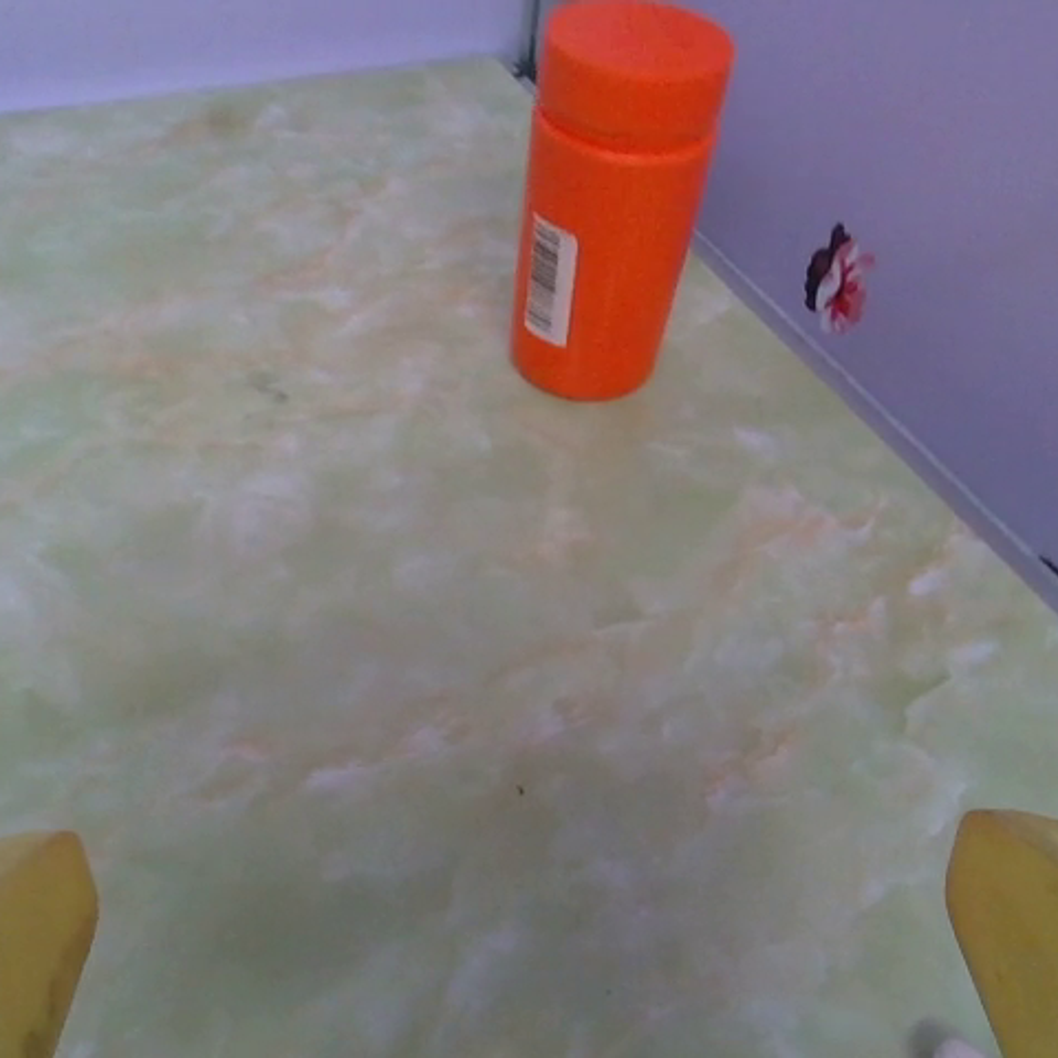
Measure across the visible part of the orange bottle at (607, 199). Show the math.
Actual span ≈ 4.8 cm
Edge pixels: (527, 185), (694, 215)
Span in pixels = sqrt((694 - 527)^2 + (215 - 185)^2) = 170 px
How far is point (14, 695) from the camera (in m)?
0.21
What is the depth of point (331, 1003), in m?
0.17
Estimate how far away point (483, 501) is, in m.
0.26
